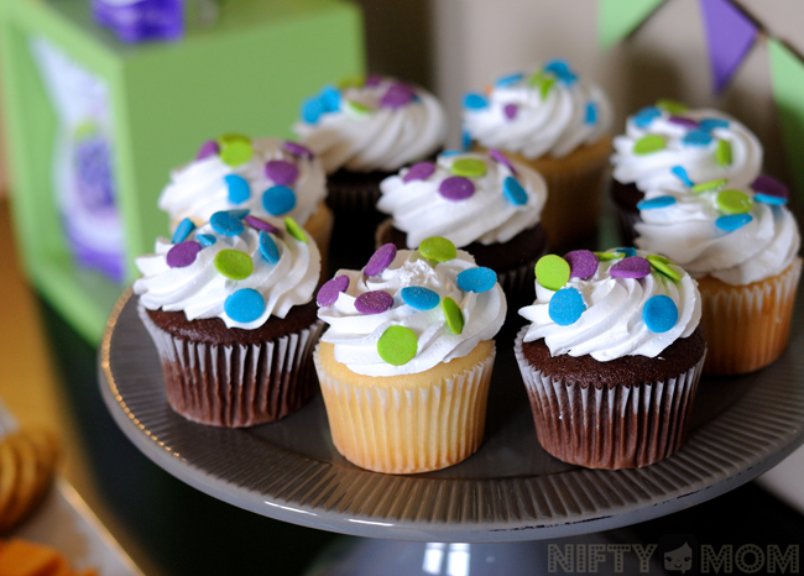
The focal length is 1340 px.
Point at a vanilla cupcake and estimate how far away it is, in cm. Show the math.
Pixel: (410, 356)
Endpoints: (390, 472), (432, 237)
Span in the image = √((432 - 390)² + (472 - 237)²) = 239 px
True span ≈ 8.4 cm
Depth = focal length · true span / span in the image = 1340 · 8.4 / 239 = 47.1 cm
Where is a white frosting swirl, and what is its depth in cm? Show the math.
Pixel: (215, 287)
Endpoints: (134, 284), (319, 270)
Span in the image = √((319 - 134)² + (284 - 270)²) = 186 px
True span ≈ 6.8 cm
Depth = focal length · true span / span in the image = 1340 · 6.8 / 186 = 49.0 cm
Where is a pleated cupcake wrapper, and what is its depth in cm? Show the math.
Pixel: (609, 418)
Endpoints: (532, 408), (688, 423)
Span in the image = √((688 - 532)² + (423 - 408)²) = 157 px
True span ≈ 5.4 cm
Depth = focal length · true span / span in the image = 1340 · 5.4 / 157 = 46.1 cm
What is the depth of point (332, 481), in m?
0.462
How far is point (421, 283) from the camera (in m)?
0.465
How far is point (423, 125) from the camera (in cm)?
63.5
